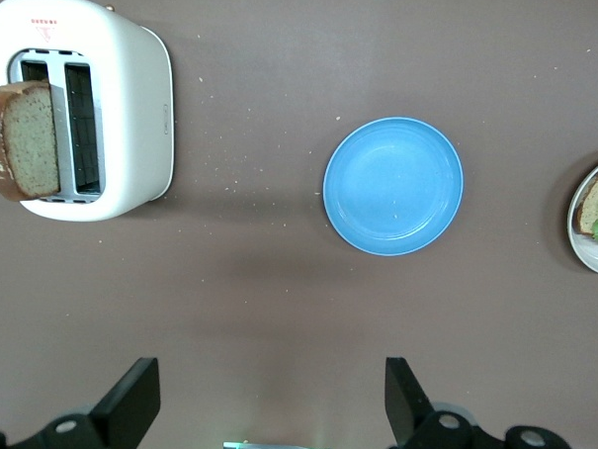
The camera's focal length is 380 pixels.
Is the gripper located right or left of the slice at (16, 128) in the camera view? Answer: right
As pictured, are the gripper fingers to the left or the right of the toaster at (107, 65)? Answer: right
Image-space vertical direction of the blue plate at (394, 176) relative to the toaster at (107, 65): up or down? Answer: down
